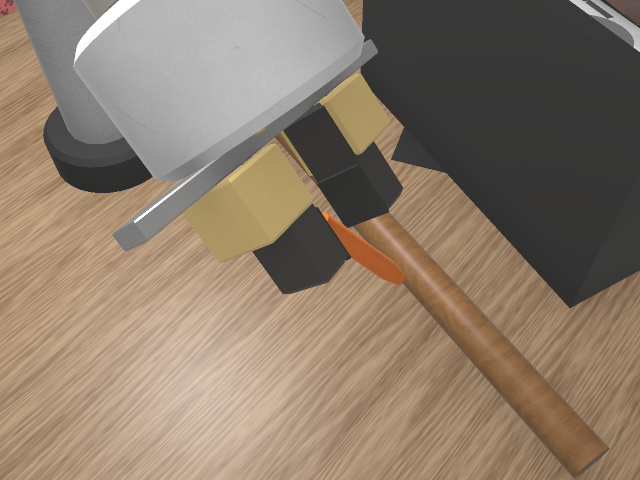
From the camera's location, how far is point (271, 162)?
196 mm

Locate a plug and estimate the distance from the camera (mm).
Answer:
[366, 253], 228 mm

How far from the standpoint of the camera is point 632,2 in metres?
0.542

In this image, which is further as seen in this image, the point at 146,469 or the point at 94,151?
the point at 94,151

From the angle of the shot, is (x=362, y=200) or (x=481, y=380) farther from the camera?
(x=481, y=380)

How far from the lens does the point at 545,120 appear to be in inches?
14.98

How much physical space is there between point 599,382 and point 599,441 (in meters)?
0.054

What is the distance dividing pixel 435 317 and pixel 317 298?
0.077m

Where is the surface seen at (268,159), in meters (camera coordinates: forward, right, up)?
(0.195, -0.015, 0.023)

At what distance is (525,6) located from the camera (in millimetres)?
358

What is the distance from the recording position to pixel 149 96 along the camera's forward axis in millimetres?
180

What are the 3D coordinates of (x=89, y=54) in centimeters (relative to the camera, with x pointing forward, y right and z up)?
(18.2, -6.2, 5.0)

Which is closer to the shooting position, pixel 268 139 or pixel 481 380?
pixel 268 139

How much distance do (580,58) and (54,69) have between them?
0.312 meters

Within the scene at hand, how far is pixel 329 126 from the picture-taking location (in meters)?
0.224

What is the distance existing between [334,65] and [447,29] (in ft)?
0.887

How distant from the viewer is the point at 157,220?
172mm

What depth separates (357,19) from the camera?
2.047 ft
